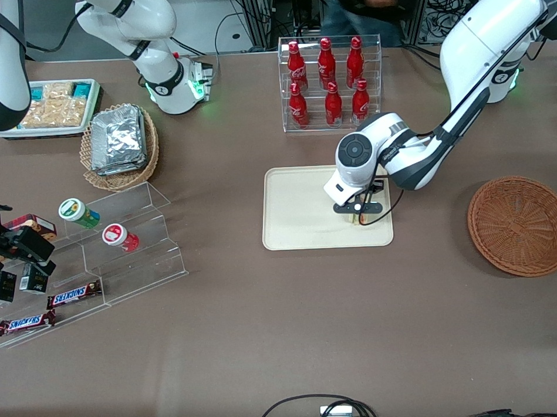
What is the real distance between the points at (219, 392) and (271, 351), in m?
0.16
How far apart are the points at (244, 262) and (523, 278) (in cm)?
76.5
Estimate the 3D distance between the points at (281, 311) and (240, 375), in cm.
18.3
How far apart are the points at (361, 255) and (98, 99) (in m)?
1.05
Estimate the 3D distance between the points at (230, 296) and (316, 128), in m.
0.58
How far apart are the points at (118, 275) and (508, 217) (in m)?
1.11
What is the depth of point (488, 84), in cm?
68.8
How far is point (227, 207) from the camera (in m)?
1.16
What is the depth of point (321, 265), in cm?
108.4
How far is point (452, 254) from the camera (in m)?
1.08
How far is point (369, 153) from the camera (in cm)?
75.0
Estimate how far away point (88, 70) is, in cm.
139.9
